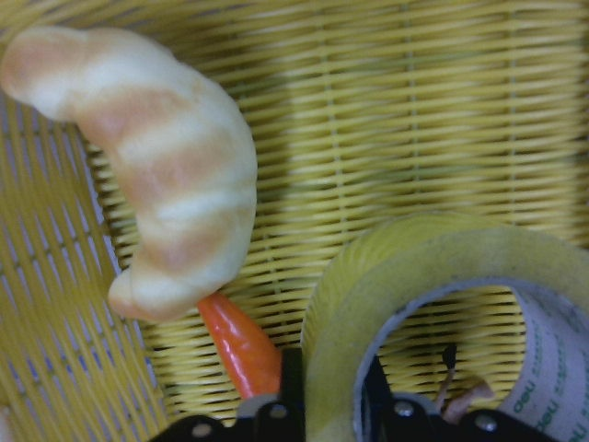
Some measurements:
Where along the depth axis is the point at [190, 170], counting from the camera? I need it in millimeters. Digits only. 140
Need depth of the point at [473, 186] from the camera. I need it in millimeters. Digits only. 175
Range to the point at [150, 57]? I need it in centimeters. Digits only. 13.8
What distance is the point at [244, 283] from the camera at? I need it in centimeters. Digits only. 19.3
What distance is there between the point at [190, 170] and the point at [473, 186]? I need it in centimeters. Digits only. 11.3
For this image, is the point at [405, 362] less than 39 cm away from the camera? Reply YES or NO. YES
